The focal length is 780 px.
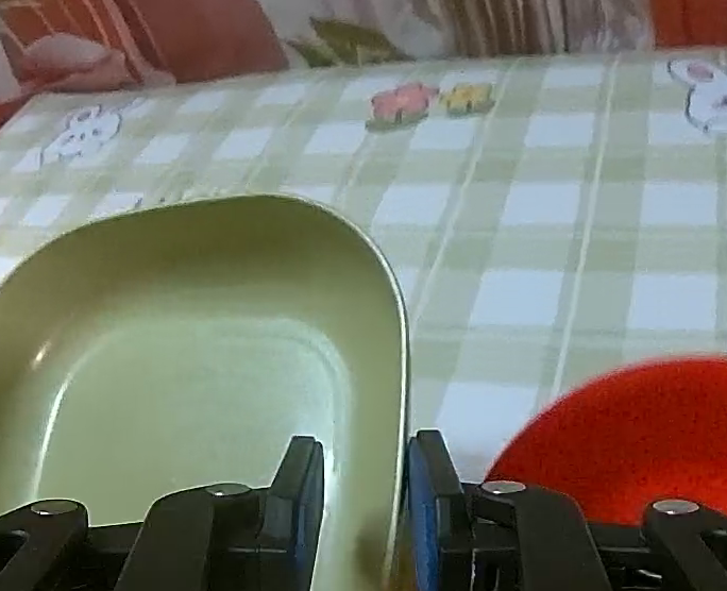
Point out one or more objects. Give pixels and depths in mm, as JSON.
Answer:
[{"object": "red bowl", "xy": [708, 460], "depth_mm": 219}]

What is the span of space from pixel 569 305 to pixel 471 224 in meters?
0.075

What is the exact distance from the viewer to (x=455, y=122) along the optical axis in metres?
0.443

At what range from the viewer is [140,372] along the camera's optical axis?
203 millimetres

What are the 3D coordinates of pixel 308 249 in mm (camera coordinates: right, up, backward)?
(-13, 11, -184)

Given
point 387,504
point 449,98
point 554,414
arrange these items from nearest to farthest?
1. point 387,504
2. point 554,414
3. point 449,98

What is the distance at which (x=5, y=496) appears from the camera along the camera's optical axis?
19.3 centimetres

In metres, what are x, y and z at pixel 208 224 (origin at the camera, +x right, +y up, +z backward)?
(-0.038, 0.017, -0.193)

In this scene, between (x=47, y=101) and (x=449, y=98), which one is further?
(x=47, y=101)

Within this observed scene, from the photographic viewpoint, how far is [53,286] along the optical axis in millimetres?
201

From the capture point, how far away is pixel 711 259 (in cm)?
31.3

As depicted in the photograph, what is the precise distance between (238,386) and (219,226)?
3.9 cm

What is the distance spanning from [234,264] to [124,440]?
0.177ft

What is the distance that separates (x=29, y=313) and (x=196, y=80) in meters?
0.493

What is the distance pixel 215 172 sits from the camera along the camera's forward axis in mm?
481

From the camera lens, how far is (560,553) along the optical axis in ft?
0.272

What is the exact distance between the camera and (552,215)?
1.196 feet

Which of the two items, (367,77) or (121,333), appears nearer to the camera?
(121,333)
